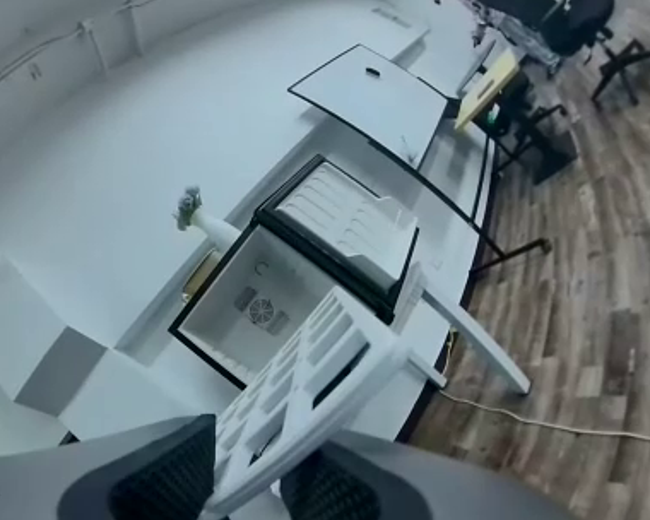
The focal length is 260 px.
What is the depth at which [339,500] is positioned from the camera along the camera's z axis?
6.3cm

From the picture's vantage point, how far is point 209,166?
3.943ft

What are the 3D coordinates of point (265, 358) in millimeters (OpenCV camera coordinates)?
(-186, 328, 807)

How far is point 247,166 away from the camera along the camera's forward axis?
4.169ft

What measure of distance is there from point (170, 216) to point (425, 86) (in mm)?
2173

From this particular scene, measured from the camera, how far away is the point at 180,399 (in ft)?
2.817

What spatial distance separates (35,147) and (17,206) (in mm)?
455

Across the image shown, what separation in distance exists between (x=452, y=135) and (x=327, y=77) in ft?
4.554

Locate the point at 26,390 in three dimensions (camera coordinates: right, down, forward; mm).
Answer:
(-987, 434, 422)

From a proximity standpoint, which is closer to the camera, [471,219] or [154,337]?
[154,337]

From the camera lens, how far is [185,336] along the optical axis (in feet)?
1.892

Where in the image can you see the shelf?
(319, 368)

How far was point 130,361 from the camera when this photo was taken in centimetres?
78.7

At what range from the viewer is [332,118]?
165.0cm

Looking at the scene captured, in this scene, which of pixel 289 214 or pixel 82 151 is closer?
pixel 289 214

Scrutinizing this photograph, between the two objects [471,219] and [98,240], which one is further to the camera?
[471,219]

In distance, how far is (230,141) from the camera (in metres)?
1.298

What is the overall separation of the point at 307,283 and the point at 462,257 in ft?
4.299
